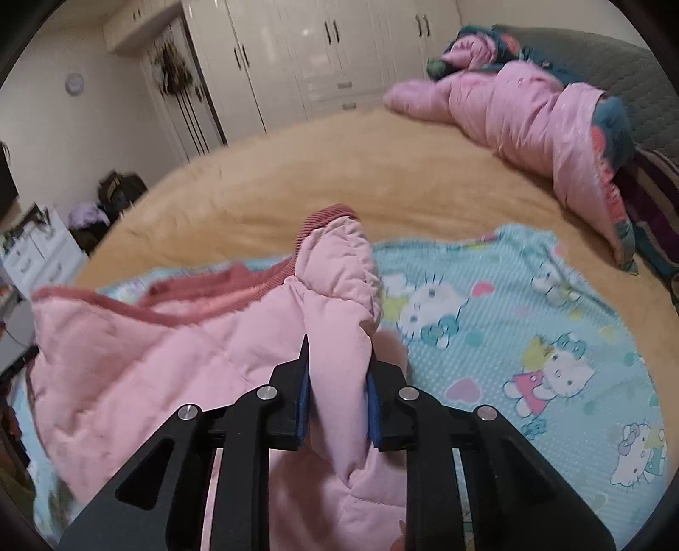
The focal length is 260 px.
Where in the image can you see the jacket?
(339, 296)

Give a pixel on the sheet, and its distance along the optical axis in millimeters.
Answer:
(530,339), 218 millimeters

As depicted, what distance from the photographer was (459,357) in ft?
0.76

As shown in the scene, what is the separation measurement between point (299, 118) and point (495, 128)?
6.633 ft

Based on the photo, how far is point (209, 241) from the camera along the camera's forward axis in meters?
0.49

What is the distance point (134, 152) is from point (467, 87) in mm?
2952

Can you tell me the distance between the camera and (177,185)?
3.170 ft

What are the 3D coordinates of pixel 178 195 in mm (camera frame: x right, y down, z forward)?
(-624, -325, 841)

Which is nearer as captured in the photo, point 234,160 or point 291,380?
point 291,380

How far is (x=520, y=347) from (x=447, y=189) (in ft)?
1.17

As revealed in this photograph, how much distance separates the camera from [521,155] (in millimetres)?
438

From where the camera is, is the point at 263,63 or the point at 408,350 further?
the point at 263,63

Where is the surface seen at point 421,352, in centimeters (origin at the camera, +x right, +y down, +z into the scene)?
(8.4, 7.5, 24.5)

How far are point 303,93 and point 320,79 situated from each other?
0.647 feet

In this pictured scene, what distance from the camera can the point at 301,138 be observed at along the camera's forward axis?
999mm

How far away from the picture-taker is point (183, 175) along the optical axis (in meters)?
1.09

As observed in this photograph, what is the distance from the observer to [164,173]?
2.42 meters

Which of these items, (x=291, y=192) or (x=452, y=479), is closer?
(x=452, y=479)

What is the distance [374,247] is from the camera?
361mm
